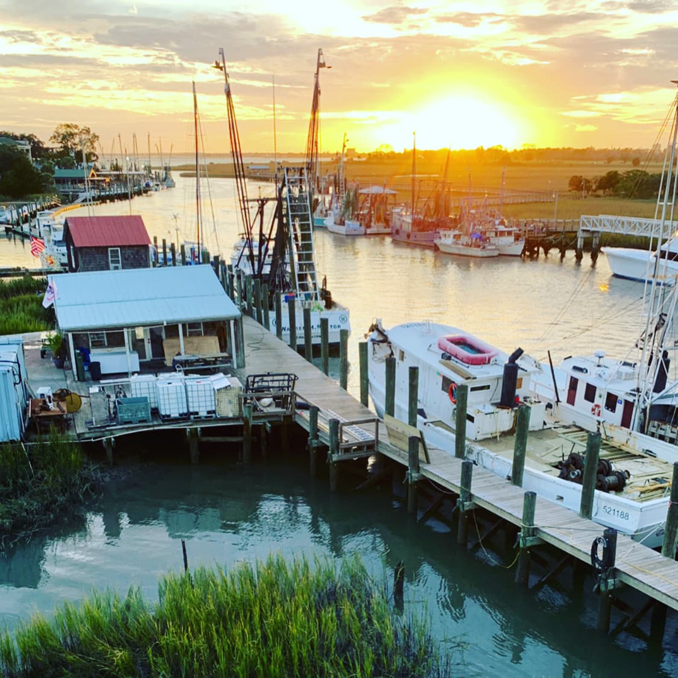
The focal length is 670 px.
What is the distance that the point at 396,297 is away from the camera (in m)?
50.2

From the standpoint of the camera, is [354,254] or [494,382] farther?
[354,254]

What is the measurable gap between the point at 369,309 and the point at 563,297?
15.6 metres

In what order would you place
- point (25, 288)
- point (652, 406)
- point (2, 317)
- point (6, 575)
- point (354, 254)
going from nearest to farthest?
point (6, 575) → point (652, 406) → point (2, 317) → point (25, 288) → point (354, 254)

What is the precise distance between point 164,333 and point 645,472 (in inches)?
634

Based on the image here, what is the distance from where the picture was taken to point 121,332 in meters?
23.3

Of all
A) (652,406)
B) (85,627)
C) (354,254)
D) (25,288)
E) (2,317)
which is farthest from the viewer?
(354,254)

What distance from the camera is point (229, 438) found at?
20484 mm

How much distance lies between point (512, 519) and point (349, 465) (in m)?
6.57

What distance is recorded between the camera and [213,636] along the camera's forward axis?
10.8 metres

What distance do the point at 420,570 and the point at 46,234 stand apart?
181 feet

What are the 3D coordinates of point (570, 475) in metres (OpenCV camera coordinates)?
(5.62, 3.30, 16.23)

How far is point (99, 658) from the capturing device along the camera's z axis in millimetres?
10797

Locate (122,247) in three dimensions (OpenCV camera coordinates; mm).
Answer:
(-11190, -4716, 34562)

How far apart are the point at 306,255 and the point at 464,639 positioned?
999 inches

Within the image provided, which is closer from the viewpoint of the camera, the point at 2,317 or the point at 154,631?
the point at 154,631

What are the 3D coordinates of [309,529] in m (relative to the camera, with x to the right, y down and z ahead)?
(-0.77, 5.05, 17.73)

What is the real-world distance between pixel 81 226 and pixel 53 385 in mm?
14707

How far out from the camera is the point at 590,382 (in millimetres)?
20047

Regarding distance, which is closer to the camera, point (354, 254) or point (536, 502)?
point (536, 502)

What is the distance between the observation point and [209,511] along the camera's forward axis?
727 inches

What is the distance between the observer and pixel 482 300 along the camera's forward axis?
49.1 metres

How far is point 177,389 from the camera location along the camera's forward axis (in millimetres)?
19844
